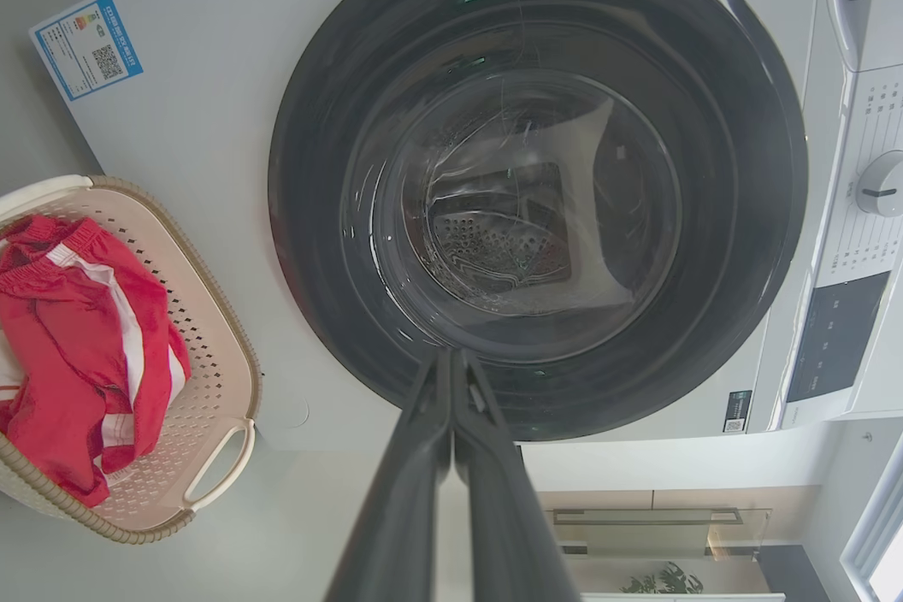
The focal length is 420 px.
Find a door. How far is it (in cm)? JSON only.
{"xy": [751, 201], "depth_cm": 30.3}
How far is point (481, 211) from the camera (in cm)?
42.4
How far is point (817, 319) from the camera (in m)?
0.375
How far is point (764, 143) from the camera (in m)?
0.281
